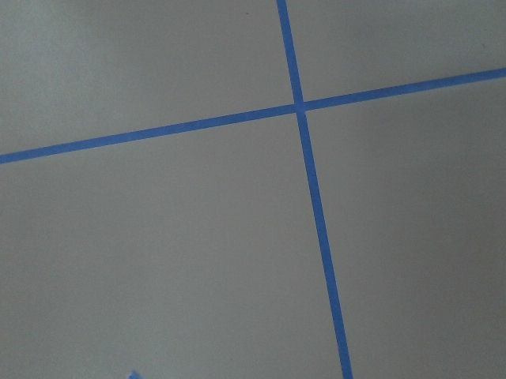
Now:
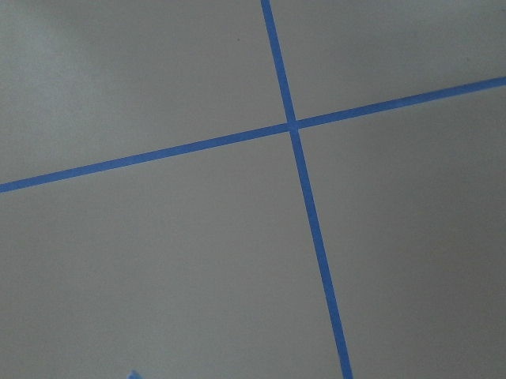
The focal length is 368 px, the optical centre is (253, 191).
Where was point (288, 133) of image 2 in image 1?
[294, 114]
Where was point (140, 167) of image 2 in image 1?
[139, 144]
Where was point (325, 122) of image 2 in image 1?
[333, 105]
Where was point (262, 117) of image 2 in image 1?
[269, 97]
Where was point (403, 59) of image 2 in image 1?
[417, 43]
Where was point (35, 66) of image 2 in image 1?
[31, 33]
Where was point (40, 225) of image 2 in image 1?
[33, 200]
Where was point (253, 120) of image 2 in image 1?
[259, 100]
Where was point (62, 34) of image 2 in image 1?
[60, 0]
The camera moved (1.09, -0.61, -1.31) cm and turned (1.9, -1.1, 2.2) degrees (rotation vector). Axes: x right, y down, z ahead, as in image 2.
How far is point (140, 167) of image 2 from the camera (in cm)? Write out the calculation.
Same point in image 1: (139, 144)
Lens distortion: small
Without the rotation = (139, 144) rotated by (-1.9, 1.1, -2.2) degrees = (146, 161)
Shift in x = 146 − 140 = 6 px, too small to triangulate
Depth ≈ 42.5 cm
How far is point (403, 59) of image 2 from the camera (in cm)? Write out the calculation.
Same point in image 1: (417, 43)
Lens distortion: small
Without the rotation = (417, 43) rotated by (-1.9, 1.1, -2.2) degrees = (418, 50)
Shift in x = 418 − 403 = 15 px
Pixels from centre = 418 − 253 = 165 px
Depth = (focal length × move right − pixels from centre × move ahead) ÷ shift = (368 × 1.09 − 165 × (-1.31)) ÷ 15 = (401.12 − (-216.15)) ÷ 15 = 617.27 ÷ 15 = 41.2 cm
